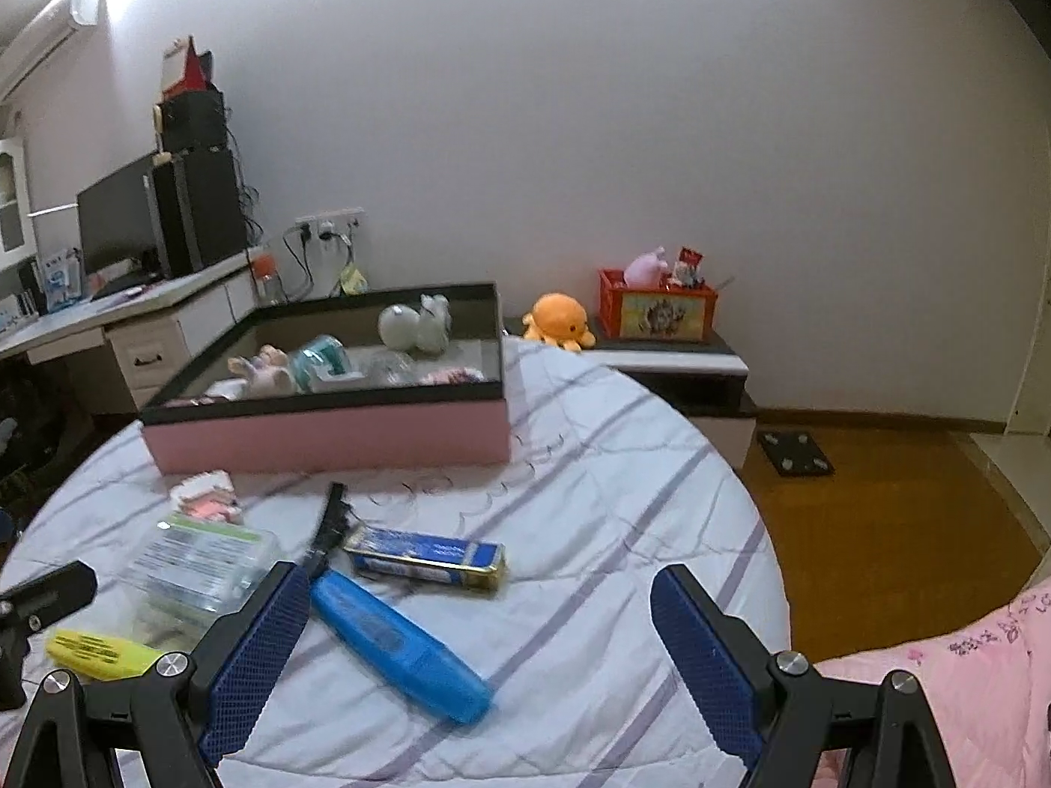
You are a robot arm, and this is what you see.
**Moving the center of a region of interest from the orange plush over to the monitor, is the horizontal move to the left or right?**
left

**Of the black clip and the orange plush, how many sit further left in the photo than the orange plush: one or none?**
one

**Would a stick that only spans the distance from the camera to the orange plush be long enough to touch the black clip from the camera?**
yes

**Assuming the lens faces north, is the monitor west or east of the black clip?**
west

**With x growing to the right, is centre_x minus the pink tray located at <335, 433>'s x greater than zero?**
yes

